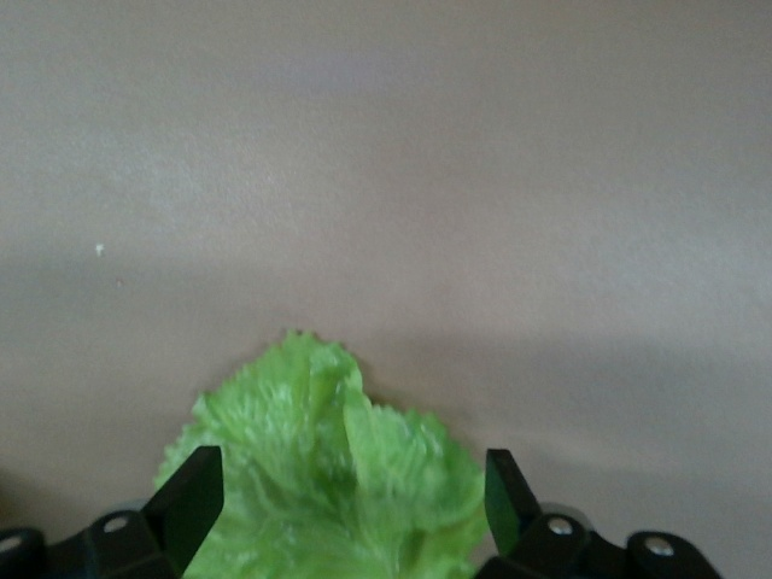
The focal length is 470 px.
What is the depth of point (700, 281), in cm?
17.0
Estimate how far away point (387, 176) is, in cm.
17.0
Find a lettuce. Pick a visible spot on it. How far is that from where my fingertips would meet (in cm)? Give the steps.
Where the fingertips would meet: pixel (358, 461), depth ~ 16.4 cm
Lettuce: pixel (346, 487), depth ~ 16.5 cm
Forward = object depth - fingertip depth = 16.5 - 16.4 = 0.1 cm
Right of the fingertips ~ -0.4 cm
Down from the fingertips ~ 1.0 cm
Total distance = sqrt(forward**2 + right**2 + down**2) = sqrt(0.1**2 + (-0.4)**2 + 1.0**2) = 1.1 cm
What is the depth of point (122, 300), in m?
0.173
